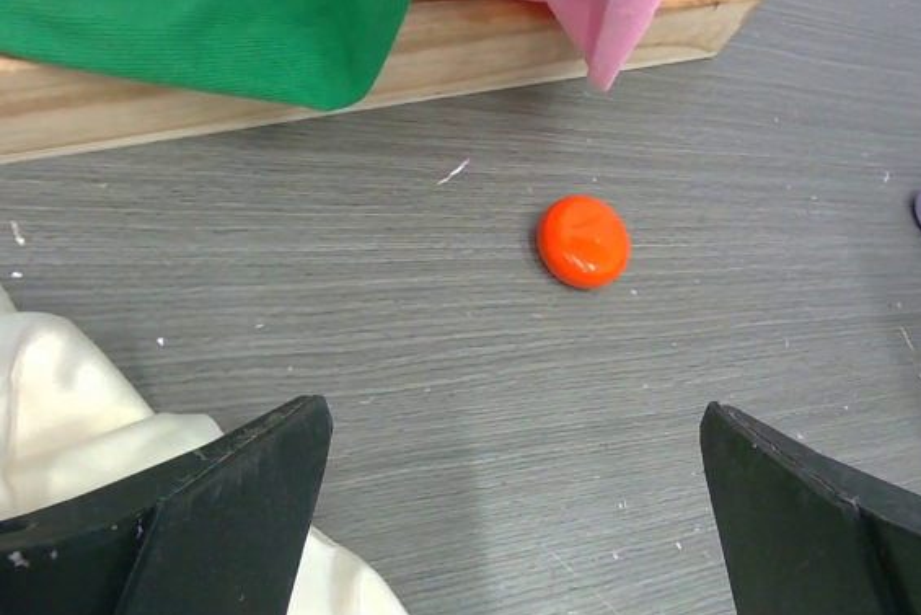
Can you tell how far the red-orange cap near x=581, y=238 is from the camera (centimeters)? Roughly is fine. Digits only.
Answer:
32
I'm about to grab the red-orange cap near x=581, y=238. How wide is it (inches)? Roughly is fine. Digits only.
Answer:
2
